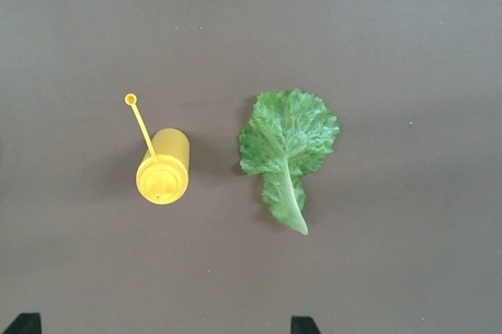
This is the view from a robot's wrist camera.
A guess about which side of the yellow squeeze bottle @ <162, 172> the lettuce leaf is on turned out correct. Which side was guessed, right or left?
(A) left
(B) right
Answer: B
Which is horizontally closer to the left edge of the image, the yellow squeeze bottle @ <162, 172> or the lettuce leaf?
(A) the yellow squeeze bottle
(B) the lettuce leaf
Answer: A
